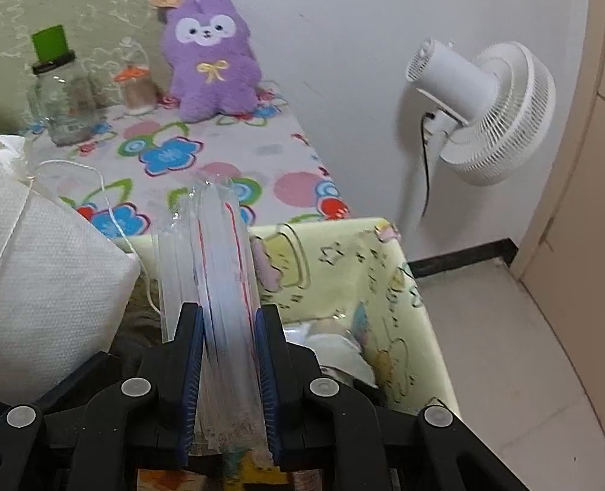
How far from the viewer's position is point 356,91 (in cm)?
70.2

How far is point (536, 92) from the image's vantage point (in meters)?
0.474

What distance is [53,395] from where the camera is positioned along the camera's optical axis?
0.085m

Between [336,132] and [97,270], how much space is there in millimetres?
707

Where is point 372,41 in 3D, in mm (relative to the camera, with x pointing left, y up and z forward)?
(-153, 386, 637)

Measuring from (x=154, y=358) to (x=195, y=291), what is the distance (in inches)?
1.63

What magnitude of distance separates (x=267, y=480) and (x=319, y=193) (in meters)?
0.286

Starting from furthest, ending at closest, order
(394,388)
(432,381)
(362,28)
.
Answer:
1. (362,28)
2. (394,388)
3. (432,381)

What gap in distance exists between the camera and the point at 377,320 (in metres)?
0.197

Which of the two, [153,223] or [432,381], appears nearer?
[432,381]

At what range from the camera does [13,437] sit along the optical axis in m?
0.050

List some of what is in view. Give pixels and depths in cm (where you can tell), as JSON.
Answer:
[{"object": "purple plush toy", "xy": [209, 61], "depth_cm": 47.0}, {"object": "yellow cartoon-print fabric box", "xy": [400, 291], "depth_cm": 17.5}, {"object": "floral cloth", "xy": [170, 155], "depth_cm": 43.7}, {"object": "glass jar", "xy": [65, 98]}, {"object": "small orange-lidded jar", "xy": [137, 88], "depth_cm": 50.3}, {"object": "white standing fan", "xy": [478, 110], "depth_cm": 57.0}]

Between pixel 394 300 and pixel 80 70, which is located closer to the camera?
pixel 394 300

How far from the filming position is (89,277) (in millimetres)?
105

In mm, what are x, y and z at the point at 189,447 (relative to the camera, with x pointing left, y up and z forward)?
(22, -44, 69)

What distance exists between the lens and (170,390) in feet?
0.249

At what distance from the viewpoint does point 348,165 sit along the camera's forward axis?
32.38 inches

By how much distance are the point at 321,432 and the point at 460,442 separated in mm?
31
